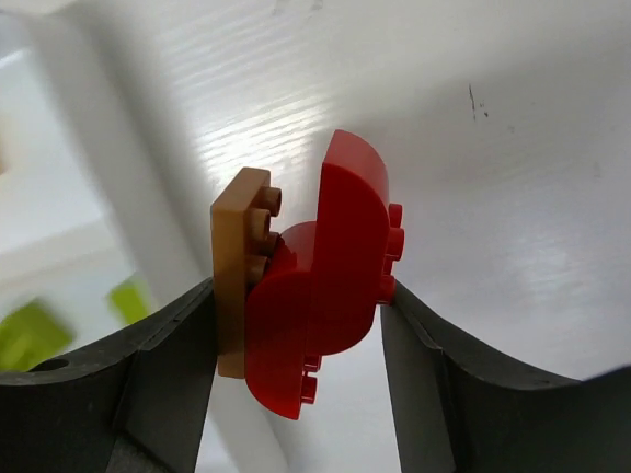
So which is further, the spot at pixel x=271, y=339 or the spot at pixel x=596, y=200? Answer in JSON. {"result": "spot at pixel x=596, y=200"}
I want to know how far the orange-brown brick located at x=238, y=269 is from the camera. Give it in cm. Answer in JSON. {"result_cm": 12.0}
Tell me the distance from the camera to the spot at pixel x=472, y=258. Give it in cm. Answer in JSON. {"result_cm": 18.8}
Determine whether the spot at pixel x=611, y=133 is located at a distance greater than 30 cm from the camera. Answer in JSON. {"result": false}
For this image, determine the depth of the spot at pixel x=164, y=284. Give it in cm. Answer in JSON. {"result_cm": 18.7}
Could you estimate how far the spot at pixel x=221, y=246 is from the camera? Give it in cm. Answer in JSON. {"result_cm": 11.8}
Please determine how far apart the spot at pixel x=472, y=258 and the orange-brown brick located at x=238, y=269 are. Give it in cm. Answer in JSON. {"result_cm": 11.3}
